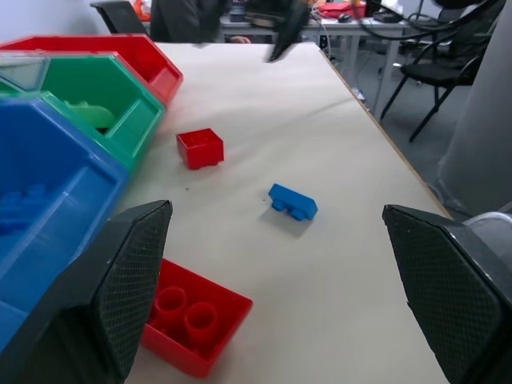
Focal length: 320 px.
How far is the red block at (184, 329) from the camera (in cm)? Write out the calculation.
Real size ≈ 3.5 cm
Edge pixels: (169, 362), (208, 280)
Size in pixels = √((208 - 169)² + (362 - 280)²) = 91 px
Depth = focal length × real size / size in pixels = 320 × 3.5 / 91 = 12.3 cm
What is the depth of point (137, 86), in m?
0.28
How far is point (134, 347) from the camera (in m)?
0.07
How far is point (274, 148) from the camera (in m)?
0.29
